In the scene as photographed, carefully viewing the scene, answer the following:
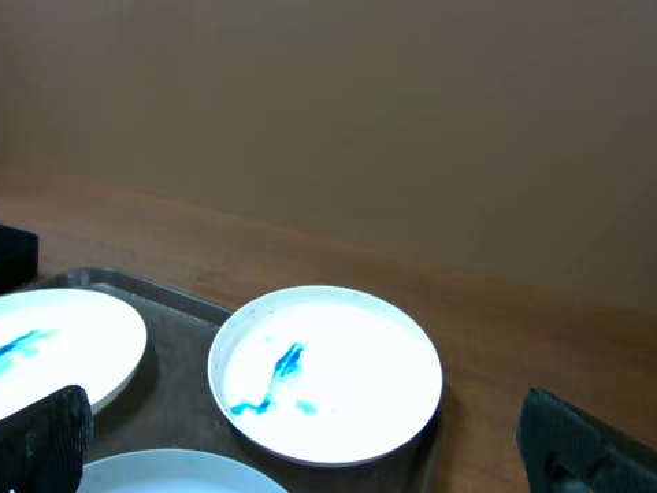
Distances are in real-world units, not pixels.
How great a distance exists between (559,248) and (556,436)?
0.544 m

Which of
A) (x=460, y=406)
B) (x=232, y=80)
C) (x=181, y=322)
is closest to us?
(x=460, y=406)

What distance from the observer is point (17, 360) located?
349 millimetres

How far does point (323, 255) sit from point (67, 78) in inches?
21.04

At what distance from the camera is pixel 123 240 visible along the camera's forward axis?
577mm

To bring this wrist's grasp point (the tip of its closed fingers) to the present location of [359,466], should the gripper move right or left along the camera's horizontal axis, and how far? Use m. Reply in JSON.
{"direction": "right", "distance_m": 0.026}

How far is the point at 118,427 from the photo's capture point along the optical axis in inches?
12.01

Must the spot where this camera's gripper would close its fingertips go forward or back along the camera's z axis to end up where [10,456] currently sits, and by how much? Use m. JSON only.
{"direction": "back", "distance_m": 0.028}

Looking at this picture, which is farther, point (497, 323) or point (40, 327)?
point (497, 323)

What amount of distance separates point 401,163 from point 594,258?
0.863 feet

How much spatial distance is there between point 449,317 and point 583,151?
24.5 centimetres

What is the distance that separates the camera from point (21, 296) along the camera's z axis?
39.9cm

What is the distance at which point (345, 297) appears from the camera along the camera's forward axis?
16.79 inches

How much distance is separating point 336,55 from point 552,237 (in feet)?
1.168

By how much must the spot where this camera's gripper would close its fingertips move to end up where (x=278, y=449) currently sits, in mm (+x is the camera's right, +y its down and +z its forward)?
(-27, 97, 191)

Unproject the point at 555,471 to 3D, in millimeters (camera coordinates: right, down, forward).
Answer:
(42, 42, 85)

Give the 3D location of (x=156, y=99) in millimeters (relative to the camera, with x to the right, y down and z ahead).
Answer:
(-269, -230, 678)

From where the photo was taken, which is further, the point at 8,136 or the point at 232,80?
the point at 8,136

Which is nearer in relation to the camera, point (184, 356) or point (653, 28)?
point (184, 356)

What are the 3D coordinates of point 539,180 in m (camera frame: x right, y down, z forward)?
(0.254, -0.080, 0.546)

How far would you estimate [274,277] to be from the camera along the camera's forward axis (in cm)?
53.6

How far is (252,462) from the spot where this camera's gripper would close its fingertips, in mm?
233

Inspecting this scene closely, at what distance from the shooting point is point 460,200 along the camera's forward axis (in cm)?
58.5

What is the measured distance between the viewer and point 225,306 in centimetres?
46.7

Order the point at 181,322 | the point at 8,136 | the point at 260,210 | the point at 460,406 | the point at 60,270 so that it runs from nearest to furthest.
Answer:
1. the point at 460,406
2. the point at 181,322
3. the point at 60,270
4. the point at 260,210
5. the point at 8,136

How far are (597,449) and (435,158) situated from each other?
0.531 meters

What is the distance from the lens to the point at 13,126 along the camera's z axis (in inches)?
31.58
